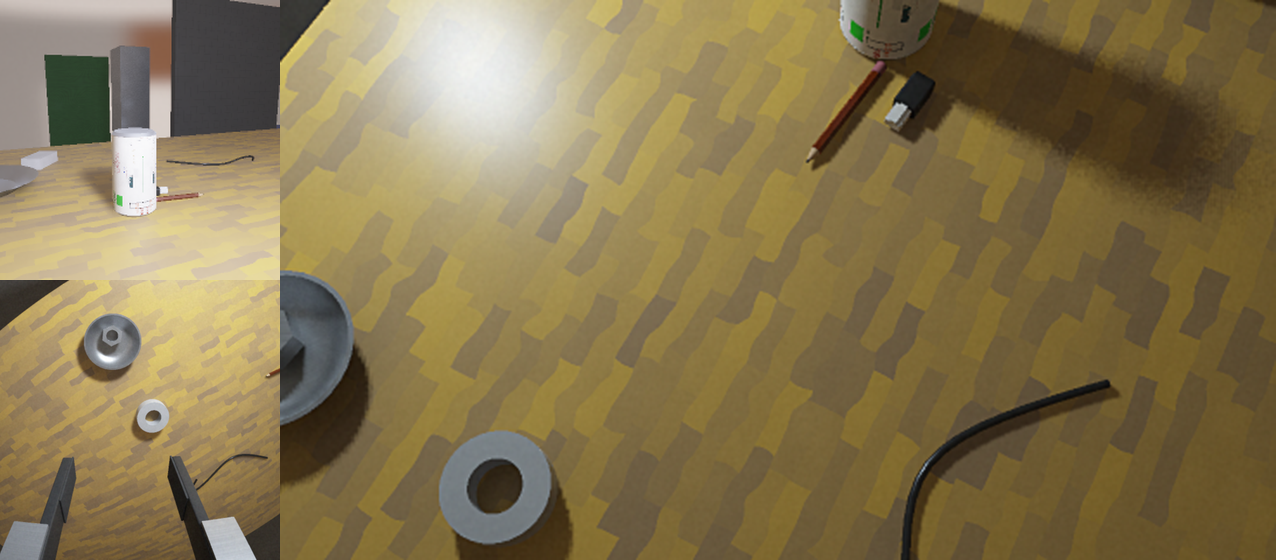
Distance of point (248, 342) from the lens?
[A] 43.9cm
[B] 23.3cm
A
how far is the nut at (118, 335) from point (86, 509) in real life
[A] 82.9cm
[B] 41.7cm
B
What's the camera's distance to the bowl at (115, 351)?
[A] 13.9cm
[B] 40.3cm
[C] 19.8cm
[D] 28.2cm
B
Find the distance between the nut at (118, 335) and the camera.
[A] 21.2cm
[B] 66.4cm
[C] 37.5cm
C
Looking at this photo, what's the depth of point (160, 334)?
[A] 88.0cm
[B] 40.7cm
B
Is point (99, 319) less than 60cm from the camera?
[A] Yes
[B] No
A
